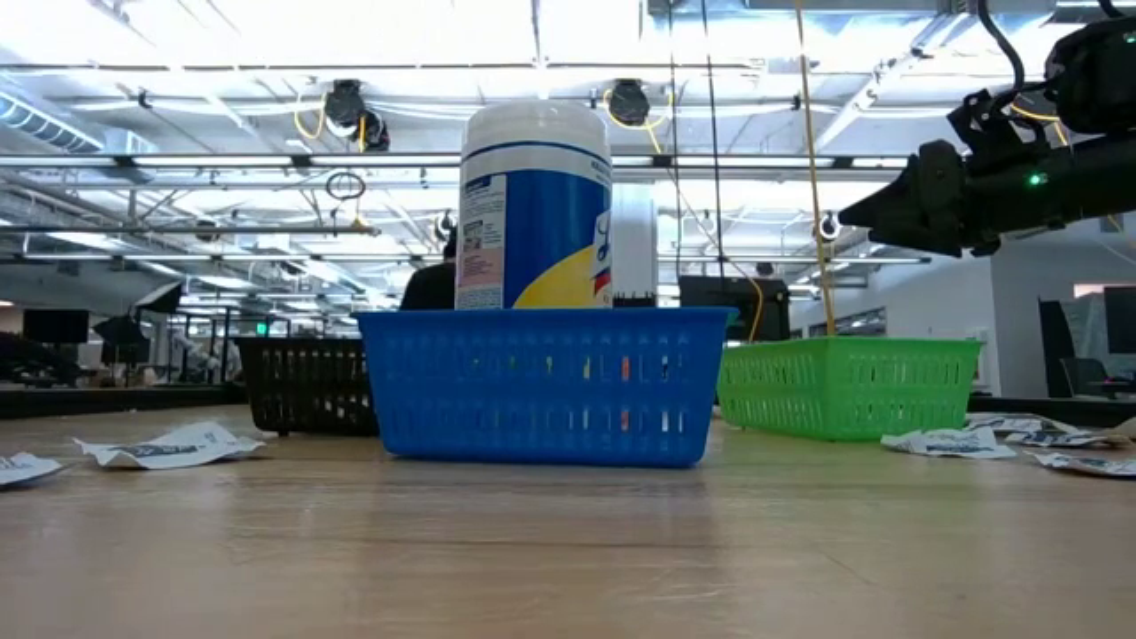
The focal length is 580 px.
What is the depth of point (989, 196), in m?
0.451
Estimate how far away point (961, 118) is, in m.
0.457
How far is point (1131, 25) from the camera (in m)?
0.404
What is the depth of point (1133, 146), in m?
0.397
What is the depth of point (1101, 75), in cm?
41.0
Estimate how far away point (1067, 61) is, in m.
0.429
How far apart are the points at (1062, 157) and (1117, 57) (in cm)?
7.0
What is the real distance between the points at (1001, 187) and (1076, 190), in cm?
4.4
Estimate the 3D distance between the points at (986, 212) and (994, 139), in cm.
5.6
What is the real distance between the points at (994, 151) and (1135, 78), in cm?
8.6
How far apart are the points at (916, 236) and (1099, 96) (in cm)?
16.6
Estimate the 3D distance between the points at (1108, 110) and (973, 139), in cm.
8.0
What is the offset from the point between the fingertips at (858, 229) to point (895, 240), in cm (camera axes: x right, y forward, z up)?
4.2, 1.2, -0.8
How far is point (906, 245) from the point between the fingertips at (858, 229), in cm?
5.1
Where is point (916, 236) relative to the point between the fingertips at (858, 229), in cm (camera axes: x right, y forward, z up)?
5.6, 0.2, -0.6
